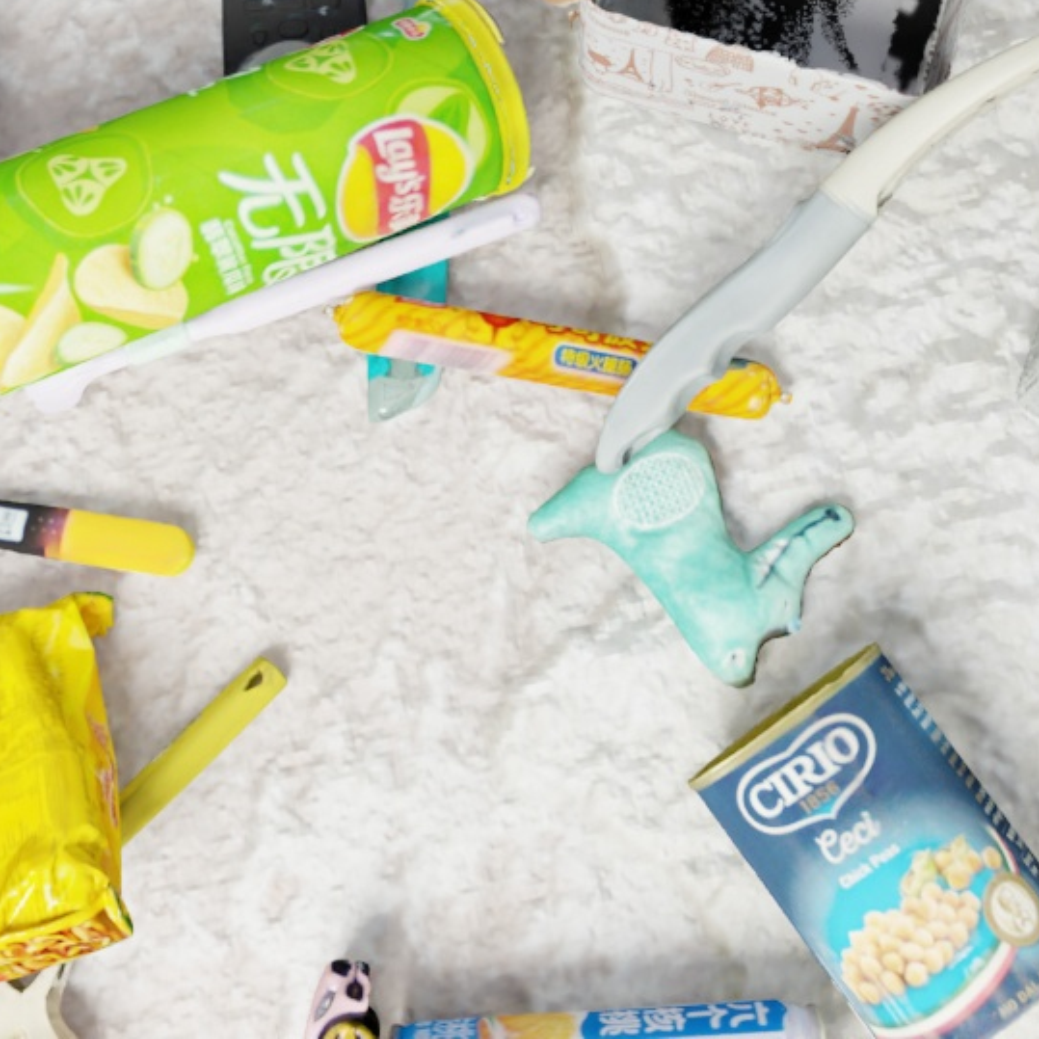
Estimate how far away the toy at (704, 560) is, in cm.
59.9
